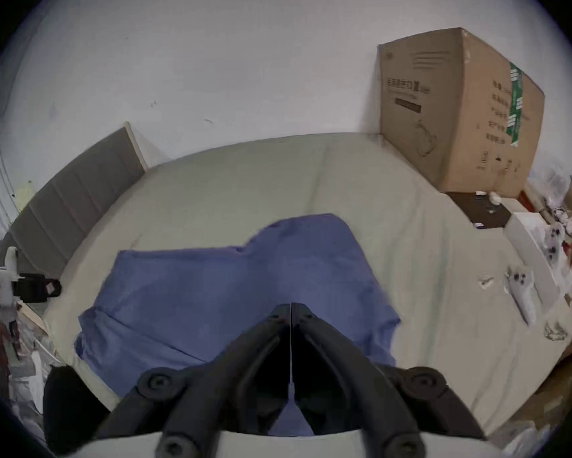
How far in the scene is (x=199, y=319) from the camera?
280 millimetres

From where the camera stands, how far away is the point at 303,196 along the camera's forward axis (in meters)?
0.502

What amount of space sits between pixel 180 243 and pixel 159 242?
9.4cm

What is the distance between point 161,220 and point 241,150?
1.834 ft

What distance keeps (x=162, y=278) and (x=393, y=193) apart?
62.0cm

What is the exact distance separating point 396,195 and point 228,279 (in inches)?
18.14

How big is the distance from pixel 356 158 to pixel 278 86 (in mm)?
537

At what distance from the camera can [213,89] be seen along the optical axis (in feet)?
2.454

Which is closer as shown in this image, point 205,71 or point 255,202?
point 255,202

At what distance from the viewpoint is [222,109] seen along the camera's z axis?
0.830m

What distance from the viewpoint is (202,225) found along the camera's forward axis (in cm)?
48.1

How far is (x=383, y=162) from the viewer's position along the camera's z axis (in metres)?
0.601

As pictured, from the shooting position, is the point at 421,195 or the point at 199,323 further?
the point at 421,195

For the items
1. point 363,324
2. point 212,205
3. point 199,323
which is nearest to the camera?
point 363,324

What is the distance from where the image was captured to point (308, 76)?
711 millimetres

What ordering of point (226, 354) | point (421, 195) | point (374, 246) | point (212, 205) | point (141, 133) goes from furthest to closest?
point (141, 133), point (212, 205), point (421, 195), point (374, 246), point (226, 354)

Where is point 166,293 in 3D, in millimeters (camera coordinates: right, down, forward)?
(-246, 134, 324)

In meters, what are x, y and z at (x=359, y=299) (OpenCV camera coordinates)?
(0.113, 0.109, 0.263)

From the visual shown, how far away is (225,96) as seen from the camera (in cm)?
78.1

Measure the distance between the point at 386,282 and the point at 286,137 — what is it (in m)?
0.900

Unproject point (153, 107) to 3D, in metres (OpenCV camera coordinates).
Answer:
(-0.778, -0.706, 0.771)

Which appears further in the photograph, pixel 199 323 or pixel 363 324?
pixel 199 323

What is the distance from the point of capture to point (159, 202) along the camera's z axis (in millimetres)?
657
